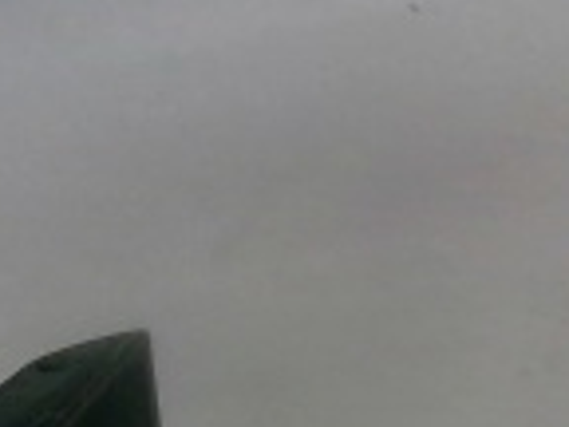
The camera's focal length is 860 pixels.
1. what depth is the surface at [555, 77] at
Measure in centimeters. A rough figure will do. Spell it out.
Seventeen centimetres
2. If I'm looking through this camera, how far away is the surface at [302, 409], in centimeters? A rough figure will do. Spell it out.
Eighteen centimetres
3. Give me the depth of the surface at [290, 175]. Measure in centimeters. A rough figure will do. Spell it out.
Seventeen centimetres
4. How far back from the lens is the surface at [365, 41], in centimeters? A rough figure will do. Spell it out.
Seventeen centimetres
